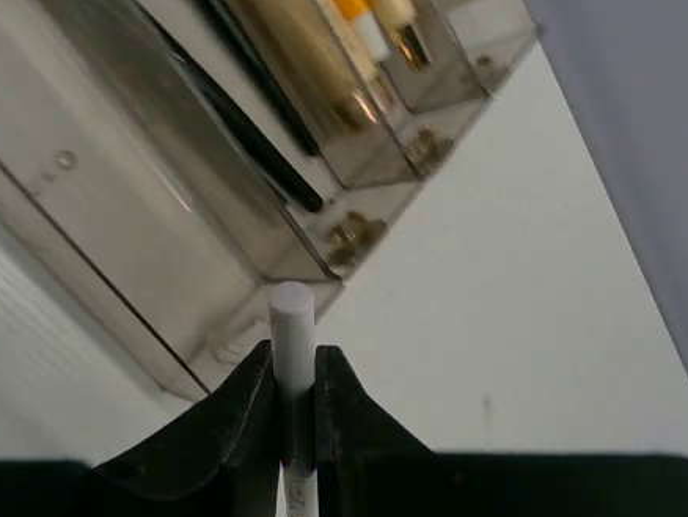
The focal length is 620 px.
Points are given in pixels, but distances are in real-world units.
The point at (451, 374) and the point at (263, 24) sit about 10.1 inches from each other.
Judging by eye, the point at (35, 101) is 10.1 inches from the camera.
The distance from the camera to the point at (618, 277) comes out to 23.6 inches.
